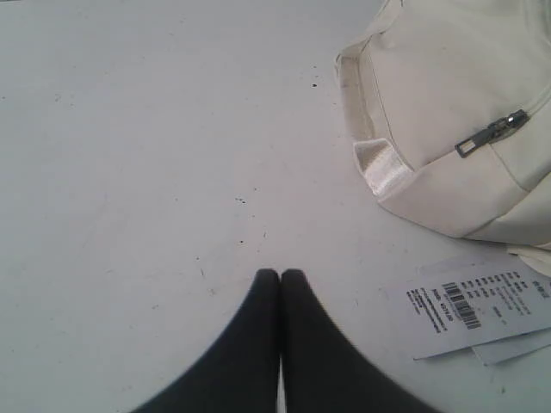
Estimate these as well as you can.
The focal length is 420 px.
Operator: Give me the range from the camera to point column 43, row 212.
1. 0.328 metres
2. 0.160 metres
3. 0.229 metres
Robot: 1. 0.328 metres
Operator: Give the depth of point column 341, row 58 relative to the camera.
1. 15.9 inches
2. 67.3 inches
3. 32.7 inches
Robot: 1. 15.9 inches
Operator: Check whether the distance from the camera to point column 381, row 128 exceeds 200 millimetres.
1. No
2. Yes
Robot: 2. Yes
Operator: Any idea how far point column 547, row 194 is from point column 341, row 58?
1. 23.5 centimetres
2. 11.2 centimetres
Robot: 1. 23.5 centimetres
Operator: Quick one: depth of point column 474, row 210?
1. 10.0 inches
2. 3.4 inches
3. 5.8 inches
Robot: 1. 10.0 inches
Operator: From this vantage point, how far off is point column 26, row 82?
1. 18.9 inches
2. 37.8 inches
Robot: 1. 18.9 inches
